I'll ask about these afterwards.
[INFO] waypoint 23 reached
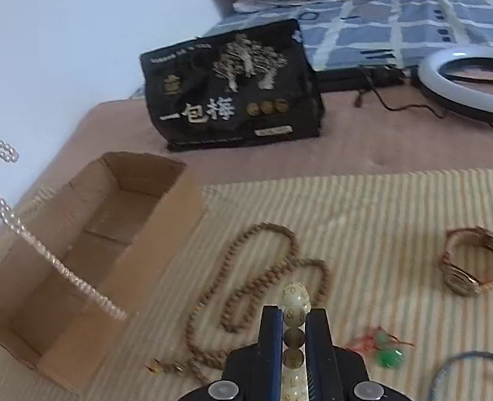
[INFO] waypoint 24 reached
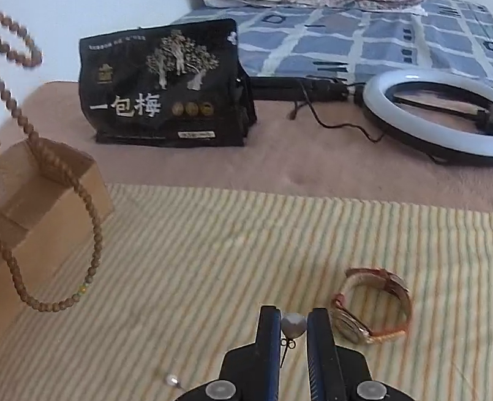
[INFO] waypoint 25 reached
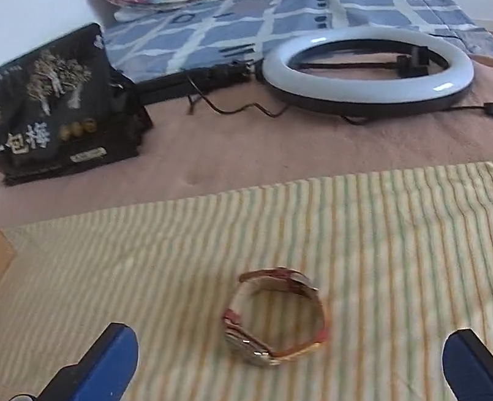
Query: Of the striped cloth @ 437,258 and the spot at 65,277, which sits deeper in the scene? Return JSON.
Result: {"answer": "spot at 65,277"}
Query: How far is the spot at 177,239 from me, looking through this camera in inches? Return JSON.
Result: {"answer_in": 11.4}
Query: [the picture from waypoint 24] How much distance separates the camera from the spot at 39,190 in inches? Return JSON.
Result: {"answer_in": 17.0}
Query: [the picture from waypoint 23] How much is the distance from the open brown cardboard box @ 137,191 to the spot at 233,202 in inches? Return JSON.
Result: {"answer_in": 5.7}
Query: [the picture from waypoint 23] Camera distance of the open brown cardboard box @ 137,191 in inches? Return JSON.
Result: {"answer_in": 19.0}
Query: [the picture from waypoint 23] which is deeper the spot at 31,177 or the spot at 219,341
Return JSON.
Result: {"answer": "spot at 31,177"}
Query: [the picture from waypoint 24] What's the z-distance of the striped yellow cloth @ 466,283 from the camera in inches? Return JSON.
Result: {"answer_in": 10.4}
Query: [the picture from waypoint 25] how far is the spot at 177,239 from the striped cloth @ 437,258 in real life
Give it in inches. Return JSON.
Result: {"answer_in": 7.5}
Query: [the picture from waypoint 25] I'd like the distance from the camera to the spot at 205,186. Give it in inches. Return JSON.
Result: {"answer_in": 13.2}
